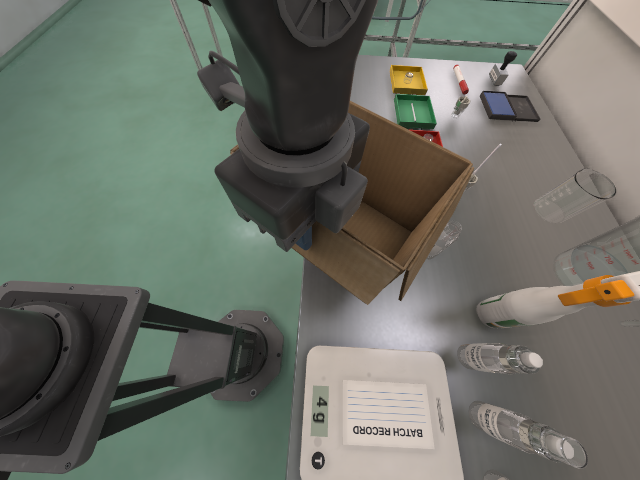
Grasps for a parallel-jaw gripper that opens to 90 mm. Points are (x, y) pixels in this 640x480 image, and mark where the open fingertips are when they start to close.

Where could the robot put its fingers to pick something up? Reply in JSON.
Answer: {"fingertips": [[504, 340], [519, 379]]}

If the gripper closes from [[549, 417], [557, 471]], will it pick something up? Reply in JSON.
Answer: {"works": true}

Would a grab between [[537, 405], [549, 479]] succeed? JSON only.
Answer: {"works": true}

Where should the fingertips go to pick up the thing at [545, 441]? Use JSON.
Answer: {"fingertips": [[542, 412], [546, 470]]}

